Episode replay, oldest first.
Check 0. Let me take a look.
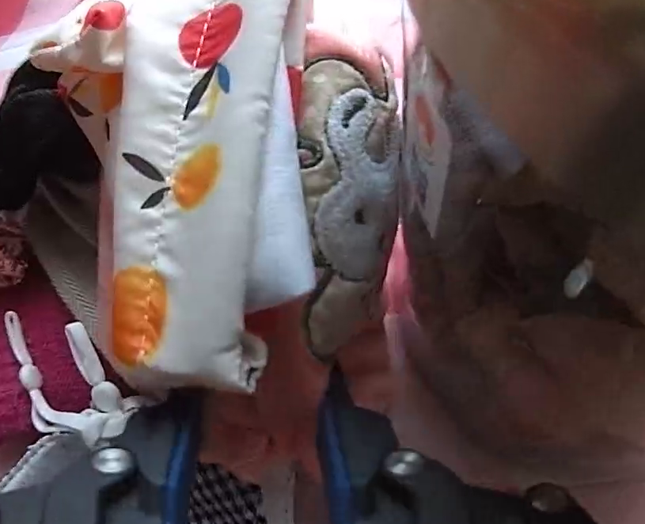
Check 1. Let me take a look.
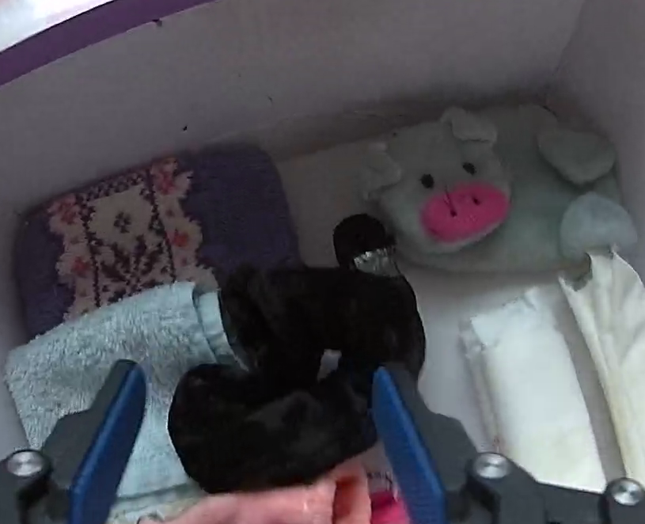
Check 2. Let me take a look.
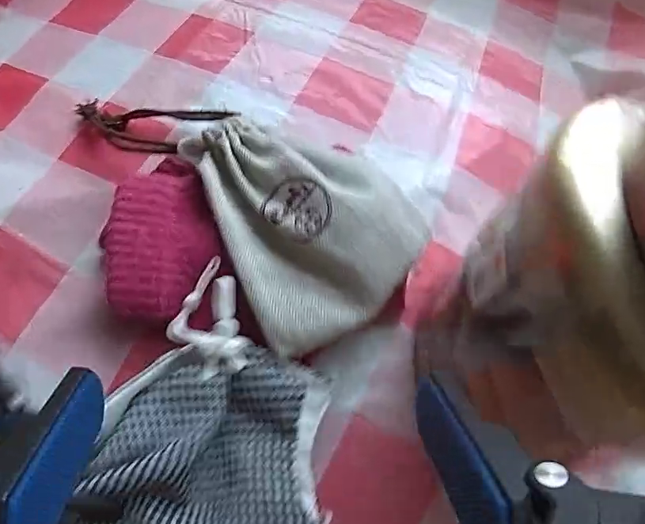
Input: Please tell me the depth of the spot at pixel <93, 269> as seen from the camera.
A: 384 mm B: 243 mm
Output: B
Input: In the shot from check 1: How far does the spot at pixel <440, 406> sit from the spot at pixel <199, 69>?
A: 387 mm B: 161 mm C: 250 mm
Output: B
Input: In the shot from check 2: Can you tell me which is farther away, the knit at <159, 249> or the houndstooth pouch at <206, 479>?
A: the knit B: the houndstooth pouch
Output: A
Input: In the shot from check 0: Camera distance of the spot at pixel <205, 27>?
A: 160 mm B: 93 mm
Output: B
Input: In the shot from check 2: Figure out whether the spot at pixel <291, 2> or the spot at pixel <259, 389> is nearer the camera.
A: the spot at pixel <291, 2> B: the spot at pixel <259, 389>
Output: B
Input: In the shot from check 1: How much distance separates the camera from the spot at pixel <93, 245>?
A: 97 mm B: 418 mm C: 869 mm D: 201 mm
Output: D
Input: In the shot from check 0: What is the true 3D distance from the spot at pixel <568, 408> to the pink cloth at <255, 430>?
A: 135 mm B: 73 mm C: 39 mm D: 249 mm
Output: B
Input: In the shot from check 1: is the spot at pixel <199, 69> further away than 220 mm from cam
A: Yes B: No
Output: B
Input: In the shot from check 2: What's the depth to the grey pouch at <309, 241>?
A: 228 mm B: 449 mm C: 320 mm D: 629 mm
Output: A
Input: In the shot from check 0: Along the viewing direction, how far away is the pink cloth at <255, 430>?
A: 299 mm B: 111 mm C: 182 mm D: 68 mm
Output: B
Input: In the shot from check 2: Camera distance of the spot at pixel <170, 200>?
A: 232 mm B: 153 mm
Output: A
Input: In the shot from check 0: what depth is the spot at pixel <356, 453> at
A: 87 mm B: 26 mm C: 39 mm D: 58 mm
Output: A
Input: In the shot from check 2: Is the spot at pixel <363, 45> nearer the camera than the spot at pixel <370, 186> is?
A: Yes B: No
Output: B
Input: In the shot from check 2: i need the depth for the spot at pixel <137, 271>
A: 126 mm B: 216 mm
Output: B
